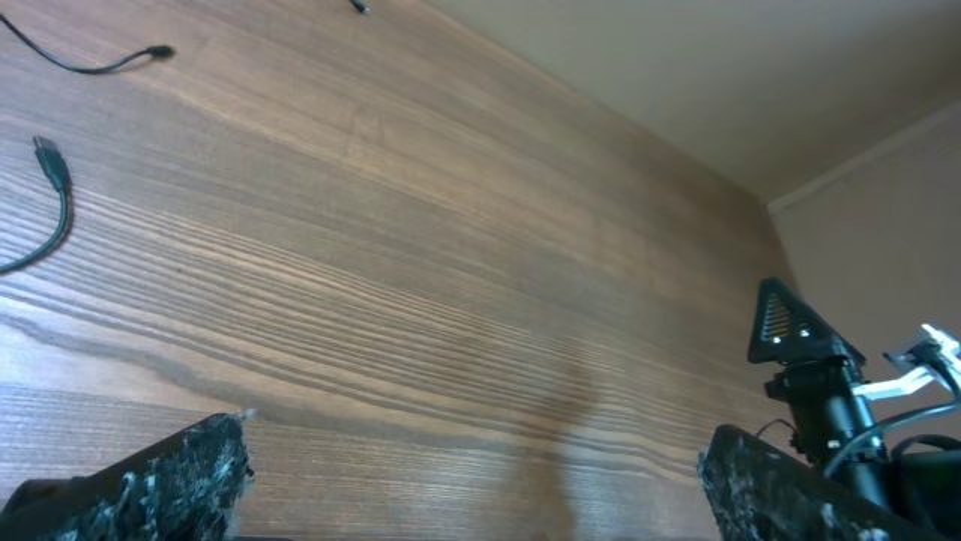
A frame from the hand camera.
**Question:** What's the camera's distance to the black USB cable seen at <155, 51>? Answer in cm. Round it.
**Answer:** 46 cm.

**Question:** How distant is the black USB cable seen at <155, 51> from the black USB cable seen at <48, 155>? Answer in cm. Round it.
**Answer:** 15 cm.

